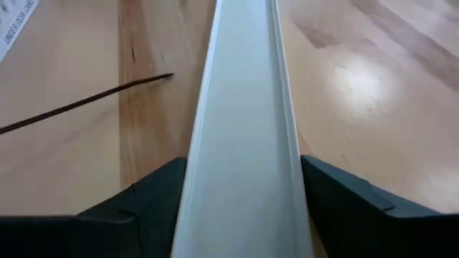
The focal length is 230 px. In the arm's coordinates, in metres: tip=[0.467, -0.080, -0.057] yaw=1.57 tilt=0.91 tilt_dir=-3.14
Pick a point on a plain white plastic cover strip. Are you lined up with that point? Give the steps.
Plain white plastic cover strip: pixel (242, 221)
Spot straight below the gripper: (251, 169)
Gap right in the image ≈ -0.005 m
Gap up in the image ≈ -0.024 m
Image right, in the arm's axes = (cos(yaw), sin(yaw)) = (cos(1.57), sin(1.57)) = (0.001, 1.000)
Image up, in the arm's axes = (-sin(yaw), cos(yaw)) = (-1.000, 0.001)
Move = gap right * image right + gap up * image up = -0.005 * (0.001, 1.000) + (-0.024) * (-1.000, 0.001) = (0.024, -0.005) m
Goal = tip + move = (0.467, -0.080) + (0.024, -0.005) = (0.491, -0.085) m
Length of the move = sqrt(0.024^2 + (-0.005)^2) = 0.025 m
Lined up (within 0.02 m)? 0.025 >= 0.02, so no
